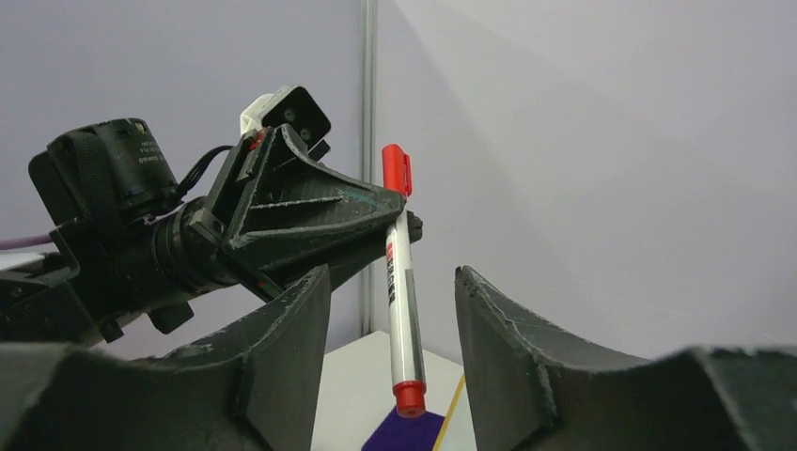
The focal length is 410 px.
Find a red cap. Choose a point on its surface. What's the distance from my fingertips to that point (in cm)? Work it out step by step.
Where the fingertips would meet: pixel (392, 272), depth ≈ 15.0 cm
Red cap: pixel (408, 390), depth ≈ 12.7 cm
Ahead = object depth - fingertip depth = 12.7 - 15.0 = -2.3 cm
Right of the fingertips ≈ 0.5 cm
Down from the fingertips ≈ 3.4 cm
Total distance = √(ahead² + right² + down²) = √((-2.3)² + 0.5² + 3.4²) = 4.1 cm
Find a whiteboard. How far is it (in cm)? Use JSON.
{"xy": [587, 117], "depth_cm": 70.5}
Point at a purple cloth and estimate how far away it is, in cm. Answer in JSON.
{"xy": [402, 434], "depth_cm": 67.6}
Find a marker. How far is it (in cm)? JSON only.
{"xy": [402, 307], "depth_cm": 14.6}
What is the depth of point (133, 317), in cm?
27.7
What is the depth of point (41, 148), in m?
0.565
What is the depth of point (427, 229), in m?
0.957
